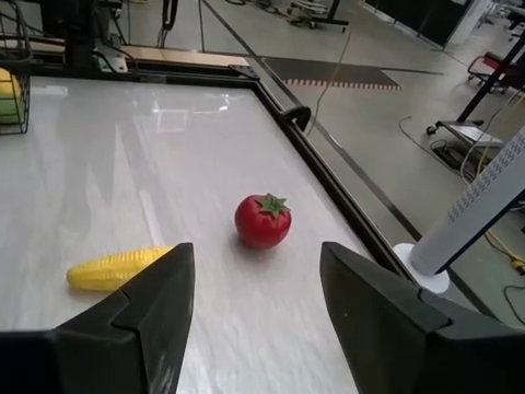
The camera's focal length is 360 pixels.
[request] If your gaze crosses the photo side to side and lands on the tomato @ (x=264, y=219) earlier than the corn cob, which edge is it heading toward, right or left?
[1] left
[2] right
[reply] [1]
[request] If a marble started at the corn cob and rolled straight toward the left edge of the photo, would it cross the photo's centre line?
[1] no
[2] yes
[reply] [1]
